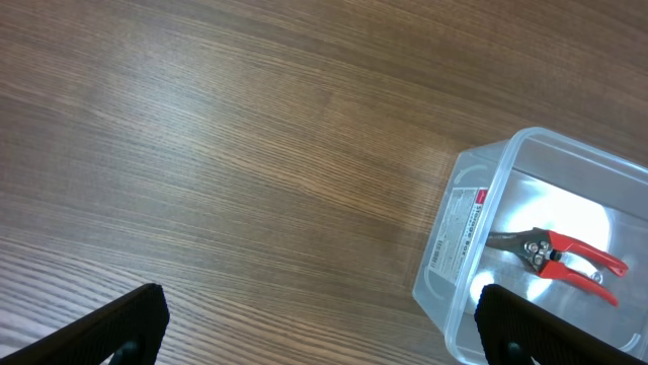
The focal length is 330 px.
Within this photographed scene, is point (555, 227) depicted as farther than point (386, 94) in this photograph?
Yes

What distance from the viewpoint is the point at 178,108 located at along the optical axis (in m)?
0.304

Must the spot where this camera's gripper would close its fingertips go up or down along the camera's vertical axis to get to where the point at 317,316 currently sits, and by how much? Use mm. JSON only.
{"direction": "down", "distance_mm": 98}

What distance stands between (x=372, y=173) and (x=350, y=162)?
2.4cm

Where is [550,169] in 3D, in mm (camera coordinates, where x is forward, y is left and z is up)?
(343, -237, 15)

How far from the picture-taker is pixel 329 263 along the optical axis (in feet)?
1.069

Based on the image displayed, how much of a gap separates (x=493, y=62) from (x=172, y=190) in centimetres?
34.8

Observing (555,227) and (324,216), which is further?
(555,227)

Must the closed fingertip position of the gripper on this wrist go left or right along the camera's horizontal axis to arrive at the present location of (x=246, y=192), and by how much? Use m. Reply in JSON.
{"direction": "left", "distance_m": 0.074}

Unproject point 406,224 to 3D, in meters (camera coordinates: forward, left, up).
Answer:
(0.335, -0.083, -0.042)

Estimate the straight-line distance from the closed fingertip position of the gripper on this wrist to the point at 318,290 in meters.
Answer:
0.241

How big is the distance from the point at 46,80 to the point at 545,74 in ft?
1.610

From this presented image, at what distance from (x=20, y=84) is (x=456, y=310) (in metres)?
0.409

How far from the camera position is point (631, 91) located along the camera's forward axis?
365mm

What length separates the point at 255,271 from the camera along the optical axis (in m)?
0.317

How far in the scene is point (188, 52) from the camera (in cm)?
30.4

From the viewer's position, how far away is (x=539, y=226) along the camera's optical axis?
355mm

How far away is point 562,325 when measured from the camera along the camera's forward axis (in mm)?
67

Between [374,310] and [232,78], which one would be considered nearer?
[232,78]

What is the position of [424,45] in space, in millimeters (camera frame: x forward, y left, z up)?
(333, -101, 141)

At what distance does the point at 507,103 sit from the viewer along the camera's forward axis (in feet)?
1.136

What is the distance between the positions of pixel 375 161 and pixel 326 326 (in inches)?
6.77

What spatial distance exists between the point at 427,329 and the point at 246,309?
0.187m

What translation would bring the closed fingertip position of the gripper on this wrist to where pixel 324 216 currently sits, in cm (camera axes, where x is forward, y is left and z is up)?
(22.9, 0.0, 0.2)

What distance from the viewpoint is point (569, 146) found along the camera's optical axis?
0.841 ft
